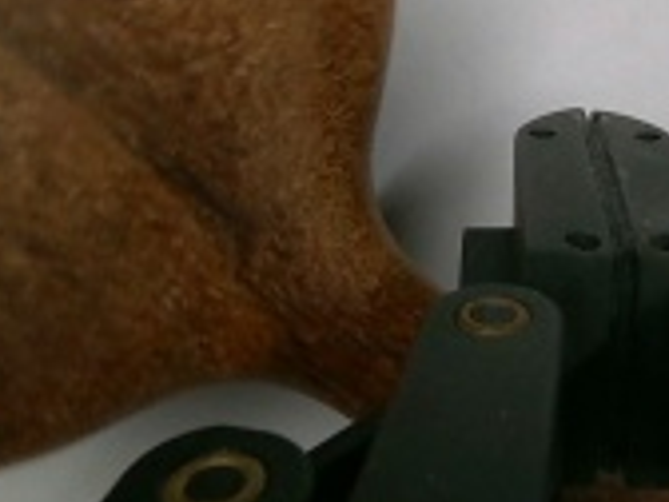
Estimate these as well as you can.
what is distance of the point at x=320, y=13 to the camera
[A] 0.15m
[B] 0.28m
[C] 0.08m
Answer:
[C]
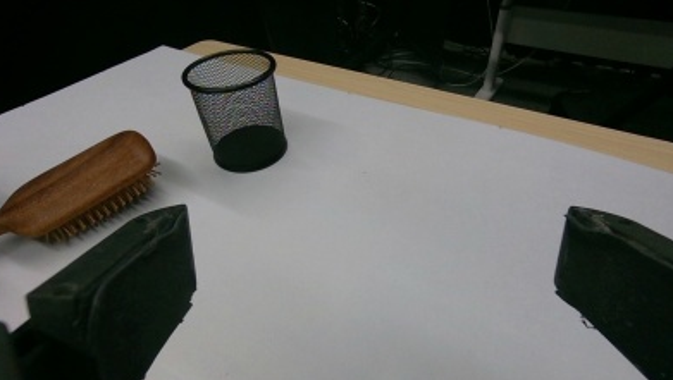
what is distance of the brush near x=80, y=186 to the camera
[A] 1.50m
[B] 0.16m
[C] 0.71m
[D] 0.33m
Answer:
[D]
